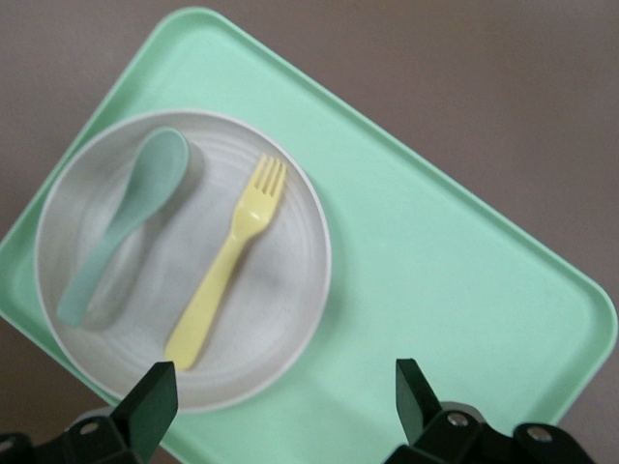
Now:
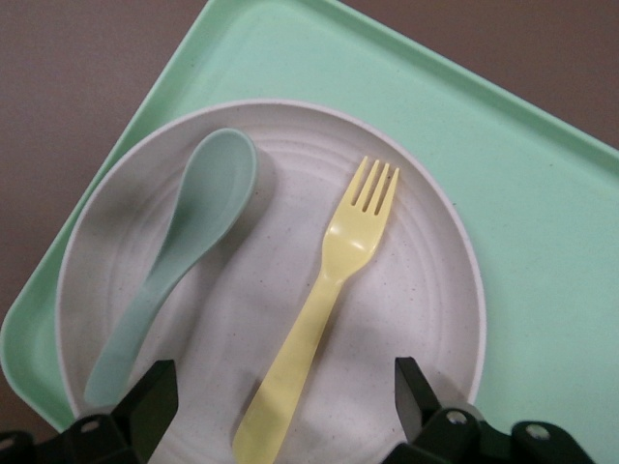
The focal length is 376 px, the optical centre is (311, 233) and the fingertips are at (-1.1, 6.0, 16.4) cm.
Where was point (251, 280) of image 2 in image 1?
[183, 237]
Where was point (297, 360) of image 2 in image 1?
[212, 294]
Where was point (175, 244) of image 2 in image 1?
[127, 208]
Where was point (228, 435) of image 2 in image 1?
[162, 346]
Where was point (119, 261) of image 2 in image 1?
[85, 218]
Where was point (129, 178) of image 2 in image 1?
[92, 159]
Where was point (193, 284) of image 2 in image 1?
[140, 238]
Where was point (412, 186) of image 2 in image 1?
[294, 177]
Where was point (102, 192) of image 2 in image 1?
[72, 168]
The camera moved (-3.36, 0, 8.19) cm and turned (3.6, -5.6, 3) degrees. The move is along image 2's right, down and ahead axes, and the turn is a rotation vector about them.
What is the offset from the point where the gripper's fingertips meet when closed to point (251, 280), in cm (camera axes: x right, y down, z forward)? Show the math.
In image 1: (183, 237)
Lens distortion: small
With the camera's turn undone = (183, 237) rotated by (-3.6, 5.6, -3) degrees = (223, 266)
Parallax in x = 223 - 251 = -28 px
Pixels from centre = 223 - 311 = -88 px
Depth = (focal length × move right - pixels from centre × move ahead) / parallax = (376 × (-3.36) - (-88) × 8.19) / (-28) = (-1263.36 - (-720.72)) / (-28) = -542.64 / (-28) = 19.4 cm
Right of the camera = (x - centre x) × depth / focal length = (251 - 311) × 19.4 / 376 = -3.1 cm
Down from the camera = (y - centre y) × depth / focal length = (280 - 233) × 19.4 / 376 = 2.4 cm
Offset = (right, down, depth) - fingertips = (-3.1, 2.4, 19.4) - (-1.1, 6.0, 16.4) = (-2.0, -3.6, 3.0) cm
If I closed now, would that point be between the fingertips? no
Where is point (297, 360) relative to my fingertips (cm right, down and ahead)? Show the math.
In image 1: (212, 294)
Lens distortion: small
With the camera's turn undone = (212, 294) rotated by (-3.6, 5.6, -3) degrees = (253, 321)
Parallax in x = 253 - 297 = -44 px
Pixels from centre = 253 - 311 = -58 px
Depth = (focal length × move right - pixels from centre × move ahead) / parallax = (376 × (-3.36) - (-58) × 8.19) / (-44) = (-1263.36 - (-475.02)) / (-44) = -788.34 / (-44) = 17.9 cm
Right of the camera = (x - centre x) × depth / focal length = (297 - 311) × 17.9 / 376 = -0.7 cm
Down from the camera = (y - centre y) × depth / focal length = (360 - 233) × 17.9 / 376 = 6.0 cm
Offset = (right, down, depth) - fingertips = (-0.7, 6.0, 17.9) - (-1.1, 6.0, 16.4) = (0.4, 0.0, 1.5) cm
If I closed now, would that point be between the fingertips? maybe
